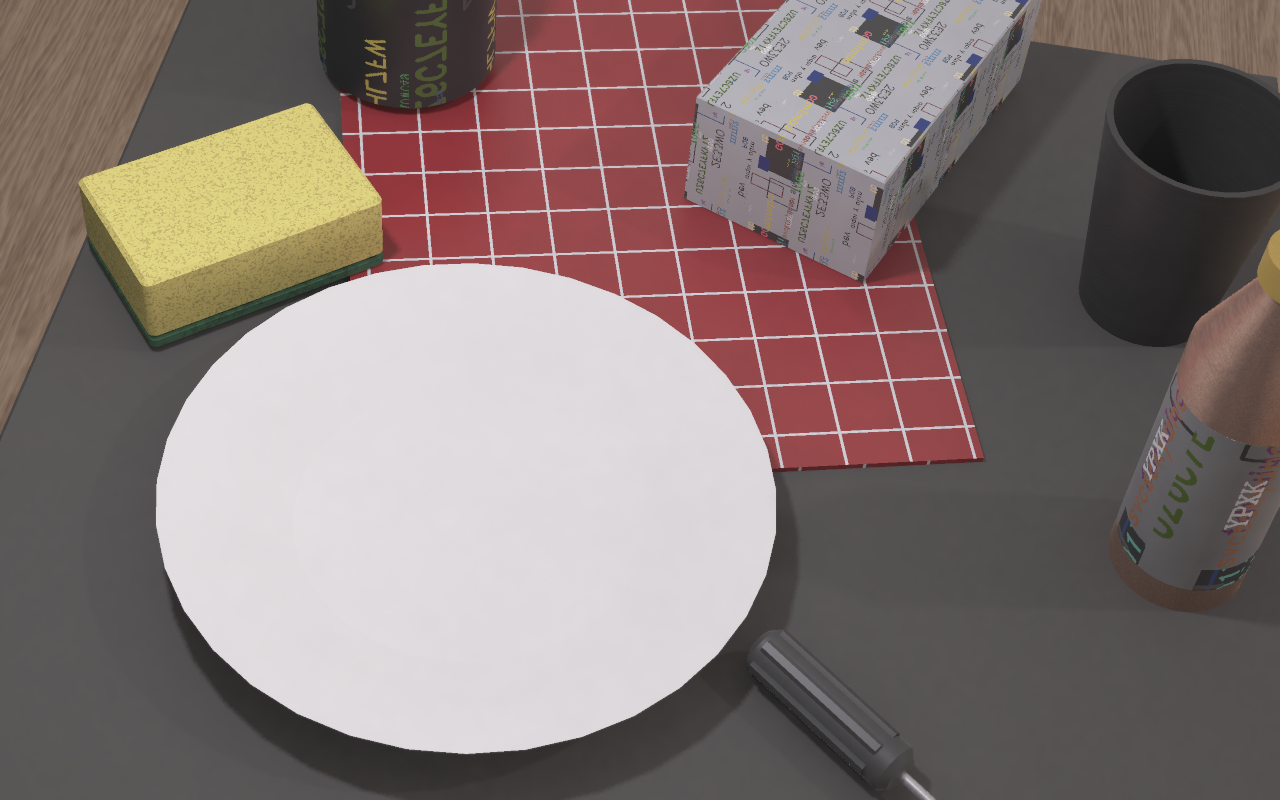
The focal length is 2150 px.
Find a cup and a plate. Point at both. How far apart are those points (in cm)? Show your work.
Cup: pixel (1168, 225), depth ≈ 89.9 cm
Plate: pixel (466, 508), depth ≈ 87.0 cm
Gap in the image plane ≈ 31.4 cm
Depth gap = 89.9 − 87.0 = 2.9 cm
Distance = √(gap in the image plane² + depth gap²) = √(31.4² + 2.9²) = 31.5 cm
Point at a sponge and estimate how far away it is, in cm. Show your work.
Location: (232, 223)
Opposite edges: (103, 268), (362, 172)
Span in the image = √((362 − 103)² + (268 − 172)²) = 276 px
Real span ≈ 11.9 cm
Distance from the camera = focal length × real span / span in the image = 2150 × 11.9 / 276 = 92.7 cm
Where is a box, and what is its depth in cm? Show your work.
Location: (851, 118)
Opposite edges: (765, 24), (951, 167)
Span in the image = √((951 − 765)² + (167 − 24)²) = 235 px
Real span ≈ 11.2 cm
Distance from the camera = focal length × real span / span in the image = 2150 × 11.2 / 235 = 102.5 cm
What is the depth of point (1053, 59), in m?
1.09
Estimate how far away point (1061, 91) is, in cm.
107.6
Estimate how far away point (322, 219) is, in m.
0.92
